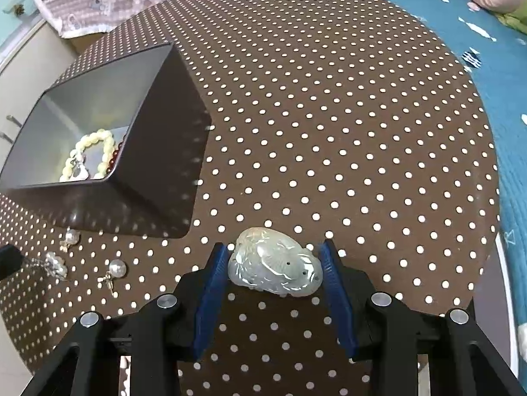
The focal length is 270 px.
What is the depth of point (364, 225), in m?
0.133
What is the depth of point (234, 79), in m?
0.207
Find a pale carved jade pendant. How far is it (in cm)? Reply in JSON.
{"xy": [273, 266], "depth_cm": 11.3}
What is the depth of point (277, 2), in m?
0.271
